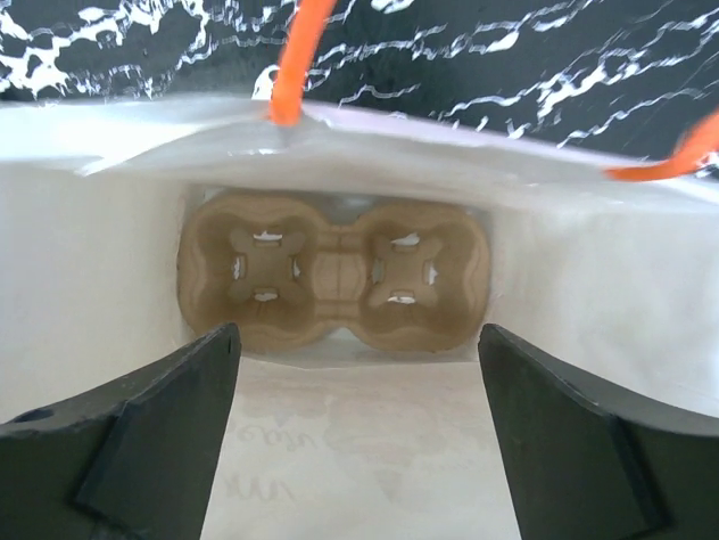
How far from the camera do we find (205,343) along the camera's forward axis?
12.1 centimetres

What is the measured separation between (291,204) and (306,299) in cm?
7.6

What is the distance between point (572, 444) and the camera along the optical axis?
0.083 meters

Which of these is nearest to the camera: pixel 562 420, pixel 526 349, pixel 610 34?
pixel 562 420

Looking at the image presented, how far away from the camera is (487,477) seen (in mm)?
185

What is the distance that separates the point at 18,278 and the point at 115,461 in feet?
0.270

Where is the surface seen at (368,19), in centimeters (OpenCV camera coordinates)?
(0.6, -18.7, 33.3)

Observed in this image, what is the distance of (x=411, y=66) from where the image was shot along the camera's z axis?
33.9 centimetres

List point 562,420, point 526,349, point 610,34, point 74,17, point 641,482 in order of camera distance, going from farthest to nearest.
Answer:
point 610,34
point 74,17
point 526,349
point 562,420
point 641,482

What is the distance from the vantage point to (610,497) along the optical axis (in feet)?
0.230

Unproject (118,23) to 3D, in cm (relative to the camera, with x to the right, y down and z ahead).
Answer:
(-17.1, -17.5, 31.6)

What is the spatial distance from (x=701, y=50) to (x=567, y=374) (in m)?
0.408

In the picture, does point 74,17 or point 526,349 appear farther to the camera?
point 74,17

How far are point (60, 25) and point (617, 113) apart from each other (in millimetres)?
425

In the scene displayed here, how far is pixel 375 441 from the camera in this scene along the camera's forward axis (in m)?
0.204

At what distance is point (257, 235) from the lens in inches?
13.49

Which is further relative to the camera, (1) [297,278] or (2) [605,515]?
(1) [297,278]

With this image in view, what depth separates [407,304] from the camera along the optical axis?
1.167ft

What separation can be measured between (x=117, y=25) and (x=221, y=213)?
157mm

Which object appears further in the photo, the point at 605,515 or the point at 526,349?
the point at 526,349

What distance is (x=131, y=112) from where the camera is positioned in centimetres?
9.0

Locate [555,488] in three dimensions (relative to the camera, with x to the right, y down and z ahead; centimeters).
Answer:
(4.1, 4.5, 9.0)

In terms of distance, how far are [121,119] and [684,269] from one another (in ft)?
0.547
